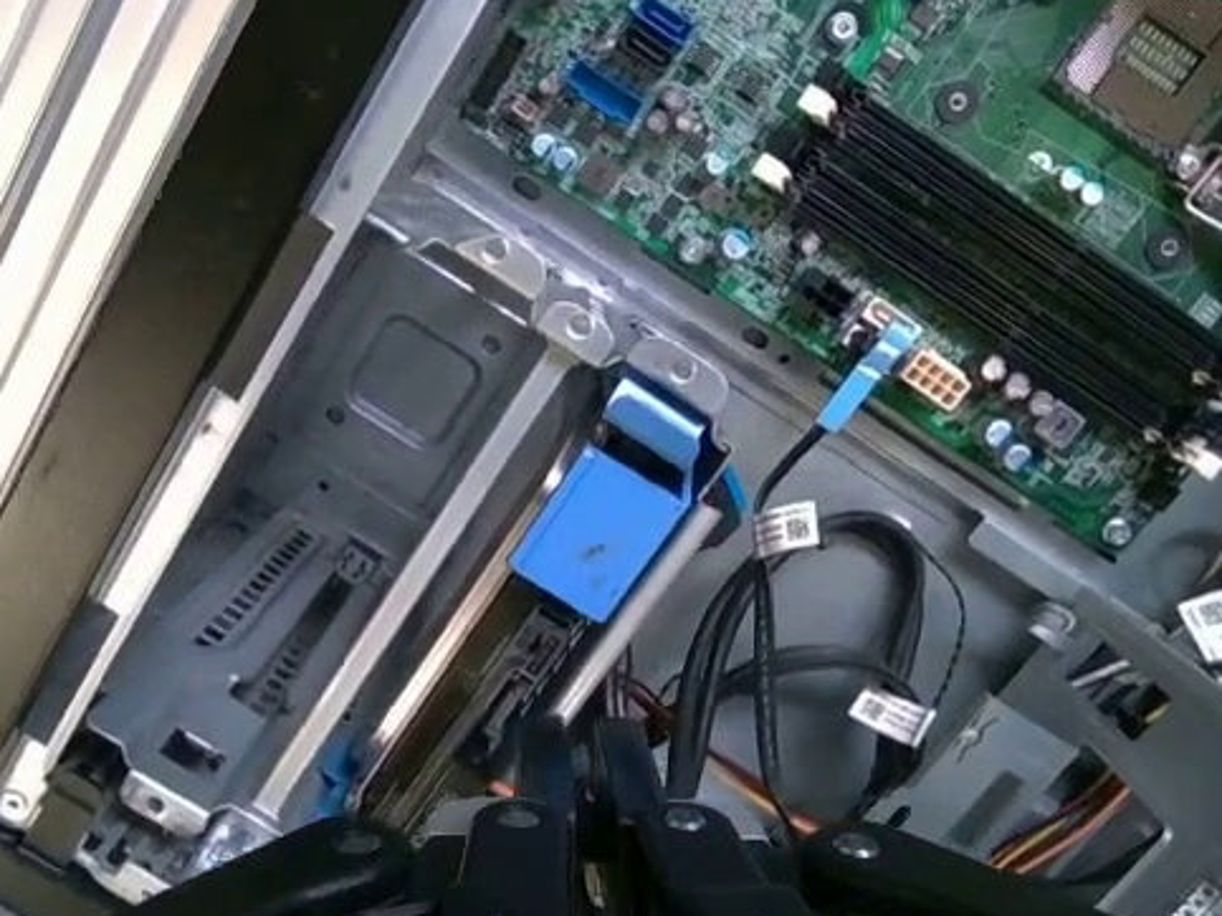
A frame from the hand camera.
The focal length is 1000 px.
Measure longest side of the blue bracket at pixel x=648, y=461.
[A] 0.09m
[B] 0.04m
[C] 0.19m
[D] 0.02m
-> B
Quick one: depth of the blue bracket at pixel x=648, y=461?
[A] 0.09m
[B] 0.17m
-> B
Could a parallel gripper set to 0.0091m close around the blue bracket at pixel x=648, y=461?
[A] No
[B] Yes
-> A
